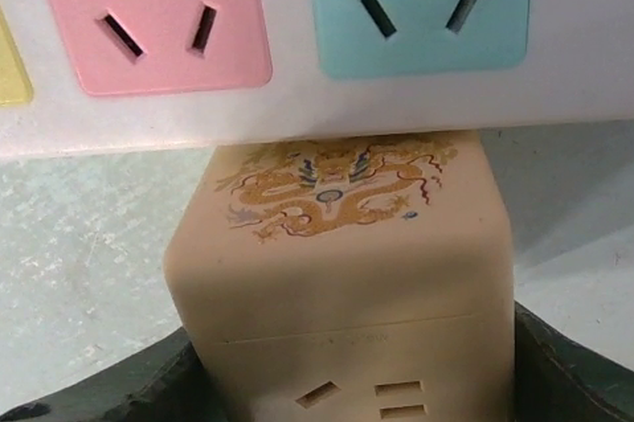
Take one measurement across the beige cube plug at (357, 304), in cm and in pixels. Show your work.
Physical size ≈ 5.3 cm
Opposite edges: (181, 318), (512, 293)
Size in the image = √((512 - 181)² + (318 - 293)²) = 332 px
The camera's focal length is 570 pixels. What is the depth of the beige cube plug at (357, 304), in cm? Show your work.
Distance from the camera = focal length · physical size / size in the image = 570 · 5.3 / 332 = 9.1 cm
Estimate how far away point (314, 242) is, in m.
0.086
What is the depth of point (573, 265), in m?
0.155
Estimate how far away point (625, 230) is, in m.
0.149
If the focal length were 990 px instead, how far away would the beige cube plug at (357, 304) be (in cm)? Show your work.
Distance from the camera = focal length · physical size / size in the image = 990 · 5.3 / 332 = 15.8 cm
